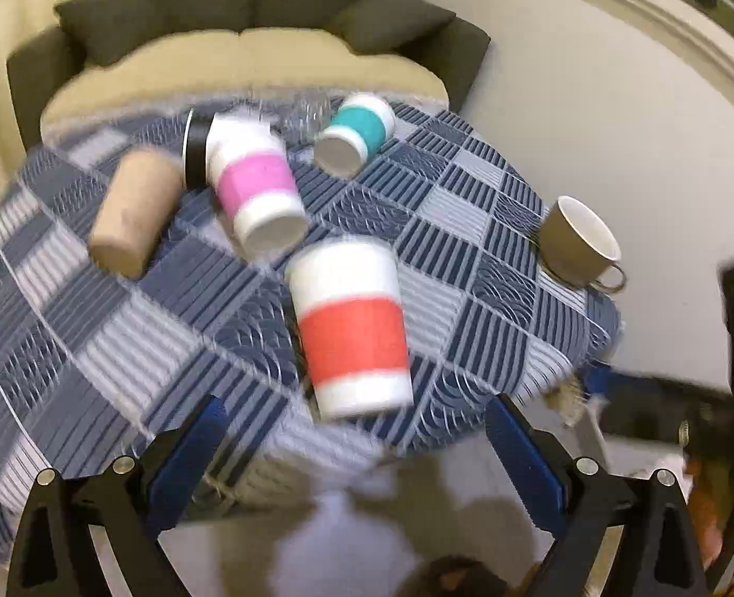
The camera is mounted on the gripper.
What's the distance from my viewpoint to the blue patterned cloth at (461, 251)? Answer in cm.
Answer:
31.0 cm
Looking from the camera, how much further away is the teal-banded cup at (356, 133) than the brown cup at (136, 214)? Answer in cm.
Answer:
11.2 cm
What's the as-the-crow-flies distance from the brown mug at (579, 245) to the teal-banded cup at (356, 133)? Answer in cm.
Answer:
25.9 cm
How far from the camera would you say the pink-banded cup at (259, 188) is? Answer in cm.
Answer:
21.4 cm
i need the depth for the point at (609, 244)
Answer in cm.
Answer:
30.6 cm
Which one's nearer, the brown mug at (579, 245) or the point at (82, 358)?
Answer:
the point at (82, 358)
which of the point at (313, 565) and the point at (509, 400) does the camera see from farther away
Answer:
the point at (313, 565)
